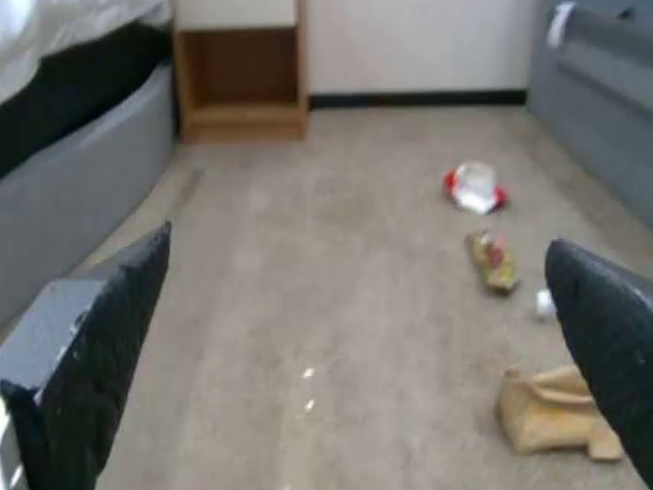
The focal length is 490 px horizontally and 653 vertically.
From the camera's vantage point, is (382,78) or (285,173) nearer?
(285,173)

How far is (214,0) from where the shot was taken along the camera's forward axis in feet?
4.815

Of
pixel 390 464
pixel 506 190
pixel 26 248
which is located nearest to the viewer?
pixel 390 464

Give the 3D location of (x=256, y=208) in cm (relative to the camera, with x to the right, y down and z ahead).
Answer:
(-16.9, -6.8, 120.2)

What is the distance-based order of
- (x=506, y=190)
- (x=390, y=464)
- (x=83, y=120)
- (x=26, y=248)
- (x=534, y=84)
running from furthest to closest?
(x=534, y=84) > (x=506, y=190) > (x=83, y=120) > (x=26, y=248) > (x=390, y=464)

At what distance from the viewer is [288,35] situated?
1.793 metres

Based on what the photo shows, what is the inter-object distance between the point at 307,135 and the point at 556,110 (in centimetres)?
78.9

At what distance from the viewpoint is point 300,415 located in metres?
0.673

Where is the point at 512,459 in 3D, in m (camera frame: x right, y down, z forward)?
(0.231, 0.199, 0.610)

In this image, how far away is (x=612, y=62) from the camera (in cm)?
119.9

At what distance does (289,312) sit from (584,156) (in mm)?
973

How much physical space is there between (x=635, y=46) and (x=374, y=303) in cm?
76.4

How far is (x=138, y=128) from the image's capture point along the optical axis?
121.8 centimetres

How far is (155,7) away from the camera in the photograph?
4.681 ft

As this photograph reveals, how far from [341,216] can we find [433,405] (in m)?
0.539

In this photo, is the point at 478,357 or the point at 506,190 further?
the point at 506,190

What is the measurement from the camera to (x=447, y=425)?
2.148 ft

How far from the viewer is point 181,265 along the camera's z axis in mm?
1002

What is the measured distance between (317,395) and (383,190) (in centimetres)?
65.0

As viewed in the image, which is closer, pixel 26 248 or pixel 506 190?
pixel 26 248

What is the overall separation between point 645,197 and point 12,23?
124.4cm

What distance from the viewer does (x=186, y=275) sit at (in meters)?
0.964

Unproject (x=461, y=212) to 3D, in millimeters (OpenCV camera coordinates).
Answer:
(319, -58, 1169)
